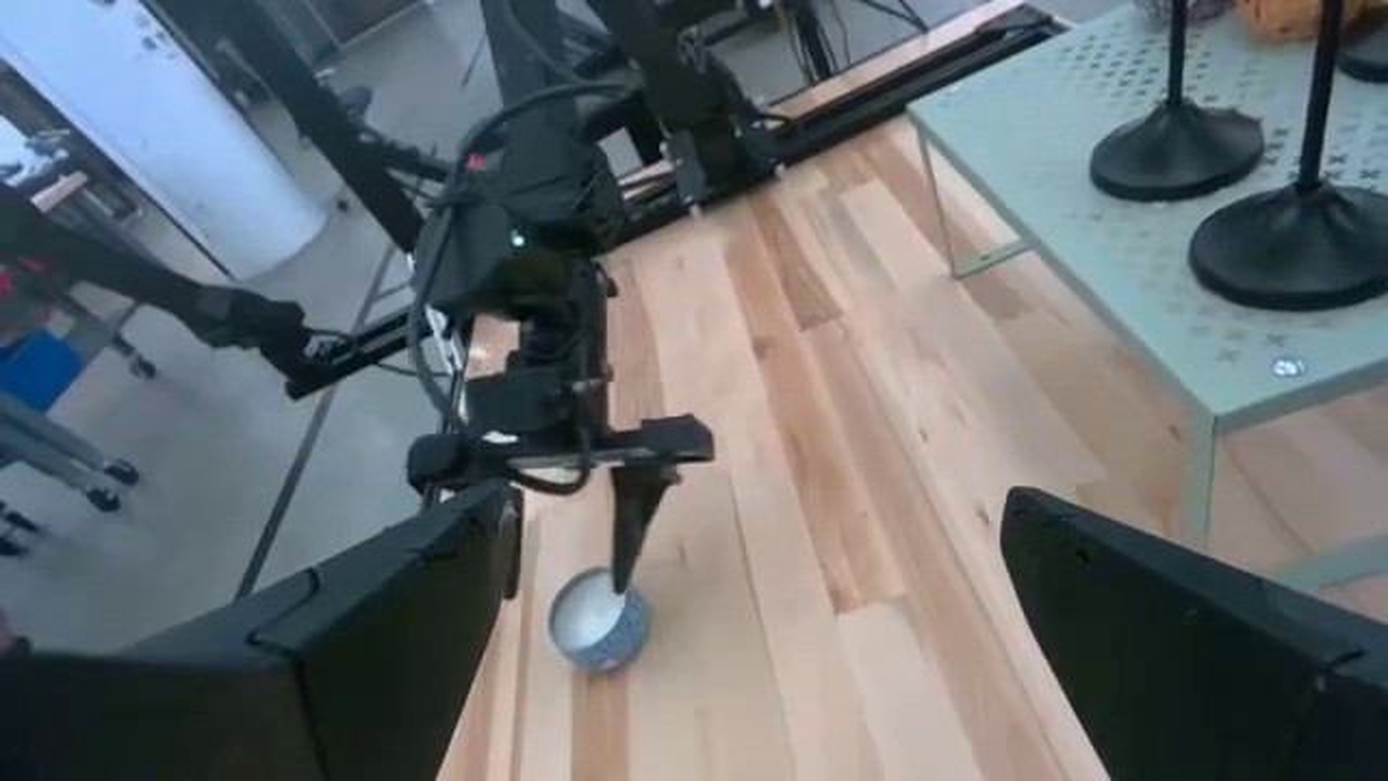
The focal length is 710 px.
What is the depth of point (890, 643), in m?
0.385
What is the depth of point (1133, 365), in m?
0.442
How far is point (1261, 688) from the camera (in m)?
0.064
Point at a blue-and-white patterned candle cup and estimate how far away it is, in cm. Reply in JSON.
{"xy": [599, 619], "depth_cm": 44.0}
